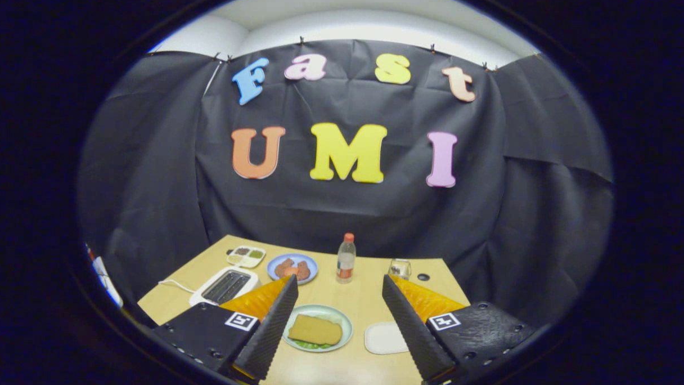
Operator: If I'm looking through this camera, how far away is the orange cap near (349, 237), in m?
Robot: About 0.561 m.
Operator: The white toaster near (224, 285) is how far from the camera, in m?
Robot: About 0.321 m.
Operator: Could you tell me how far apart the orange cap near (349, 237) and the white toaster near (224, 285) really are, in m?
Robot: About 0.413 m.
